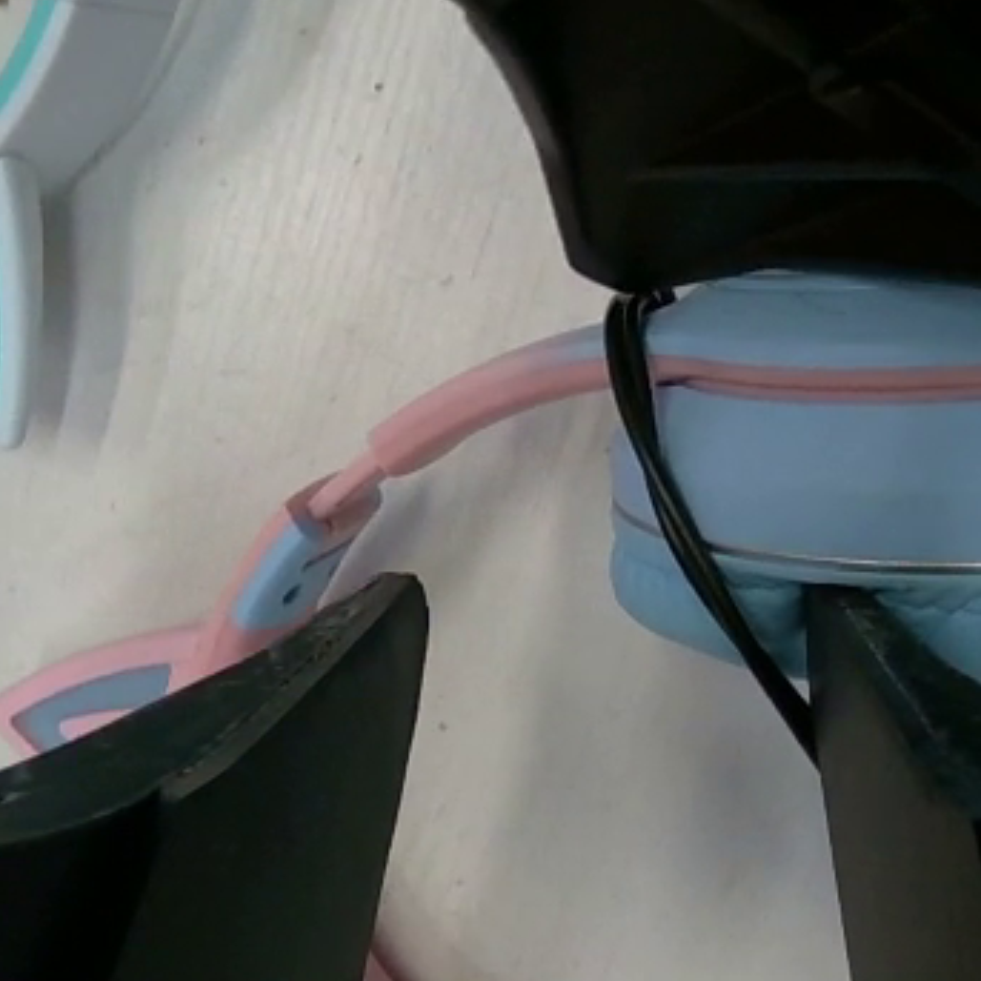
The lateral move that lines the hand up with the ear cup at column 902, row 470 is 3.5 cm to the right.
